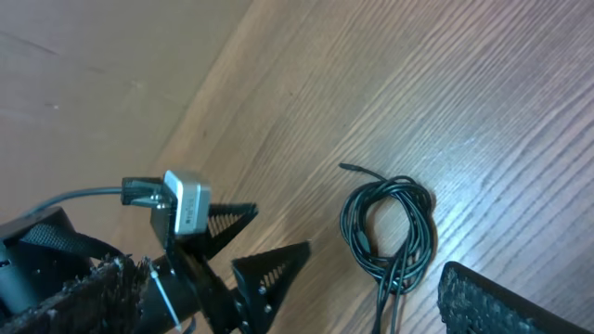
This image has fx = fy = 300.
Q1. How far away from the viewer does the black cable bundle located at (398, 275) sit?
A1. Roughly 326mm.

